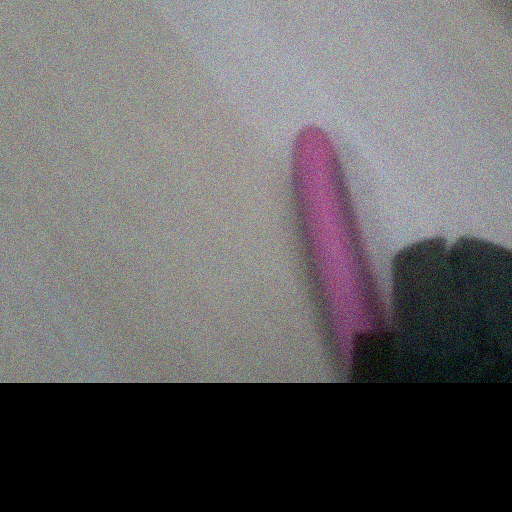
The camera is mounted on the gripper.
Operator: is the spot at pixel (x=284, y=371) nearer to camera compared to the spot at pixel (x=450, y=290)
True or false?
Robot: False.
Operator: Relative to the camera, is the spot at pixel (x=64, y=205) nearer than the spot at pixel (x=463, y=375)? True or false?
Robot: False.
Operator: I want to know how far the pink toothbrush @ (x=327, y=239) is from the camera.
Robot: 4.7 inches or so.
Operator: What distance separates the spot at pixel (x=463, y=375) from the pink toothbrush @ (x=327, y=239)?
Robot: Approximately 1.9 inches.
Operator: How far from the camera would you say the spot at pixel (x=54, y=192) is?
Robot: The spot at pixel (x=54, y=192) sits about 5.3 inches away.
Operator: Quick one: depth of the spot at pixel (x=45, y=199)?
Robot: Close to 5.3 inches.
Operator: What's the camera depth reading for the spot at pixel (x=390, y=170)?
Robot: Its depth is about 5.0 inches.
